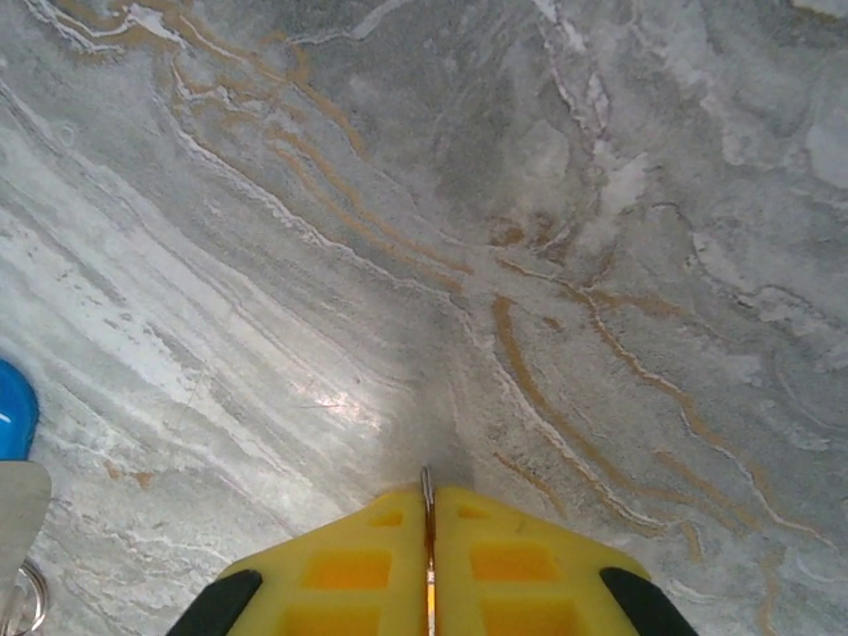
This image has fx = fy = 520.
* **fingertip advance needed to reach the blue key located at <11, 411> (mm):** 23
* **finger alignment to the blue key located at <11, 411> (mm; count right and up as positive):** [-91, +6]
